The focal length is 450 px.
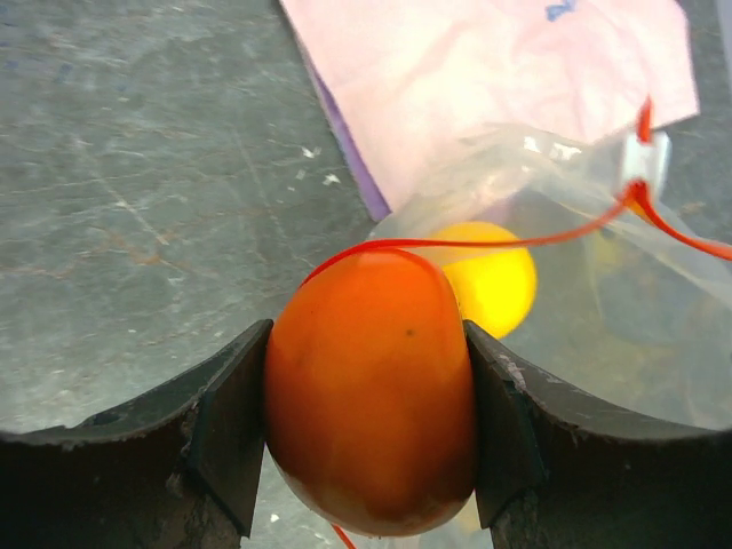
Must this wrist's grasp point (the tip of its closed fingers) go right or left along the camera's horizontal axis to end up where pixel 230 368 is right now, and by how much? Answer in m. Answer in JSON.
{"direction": "left", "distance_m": 0.031}

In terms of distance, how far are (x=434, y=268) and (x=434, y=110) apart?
26.3 cm

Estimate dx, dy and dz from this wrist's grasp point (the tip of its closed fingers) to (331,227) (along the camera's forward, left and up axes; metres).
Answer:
(0.173, 0.028, 0.053)

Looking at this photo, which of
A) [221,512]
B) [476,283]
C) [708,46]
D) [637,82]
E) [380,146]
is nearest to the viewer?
[221,512]

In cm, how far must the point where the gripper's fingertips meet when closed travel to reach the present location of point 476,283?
13.7

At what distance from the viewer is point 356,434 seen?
9.8 cm

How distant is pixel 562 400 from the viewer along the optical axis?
8.4 cm

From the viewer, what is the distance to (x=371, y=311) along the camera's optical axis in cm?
10.7

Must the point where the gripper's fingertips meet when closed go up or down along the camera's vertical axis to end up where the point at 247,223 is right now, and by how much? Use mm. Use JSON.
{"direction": "up", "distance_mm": 53}

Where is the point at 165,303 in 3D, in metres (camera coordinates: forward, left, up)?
(0.277, 0.130, -0.019)

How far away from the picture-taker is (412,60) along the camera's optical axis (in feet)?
1.132

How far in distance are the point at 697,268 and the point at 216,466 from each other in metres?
0.521

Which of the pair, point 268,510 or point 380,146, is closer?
point 268,510

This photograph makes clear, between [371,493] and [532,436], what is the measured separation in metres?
0.038

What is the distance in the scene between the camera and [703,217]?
471 mm

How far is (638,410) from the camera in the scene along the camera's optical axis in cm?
40.6

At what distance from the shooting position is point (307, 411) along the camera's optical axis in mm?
102

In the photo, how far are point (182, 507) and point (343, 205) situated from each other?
0.268m

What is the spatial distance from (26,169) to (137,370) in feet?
0.441

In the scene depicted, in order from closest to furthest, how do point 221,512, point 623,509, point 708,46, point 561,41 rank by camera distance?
point 623,509
point 221,512
point 561,41
point 708,46

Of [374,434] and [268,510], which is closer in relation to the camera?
[374,434]

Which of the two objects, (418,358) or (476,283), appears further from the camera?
(476,283)

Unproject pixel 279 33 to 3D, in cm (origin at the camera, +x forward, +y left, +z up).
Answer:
(32.6, 6.9, 17.7)

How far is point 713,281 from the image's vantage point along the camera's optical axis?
46.4cm

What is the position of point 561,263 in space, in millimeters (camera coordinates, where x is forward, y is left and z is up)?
(393, -166, 9)

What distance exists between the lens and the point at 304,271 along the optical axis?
31.1cm

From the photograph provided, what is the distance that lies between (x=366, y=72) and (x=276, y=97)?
0.071 metres
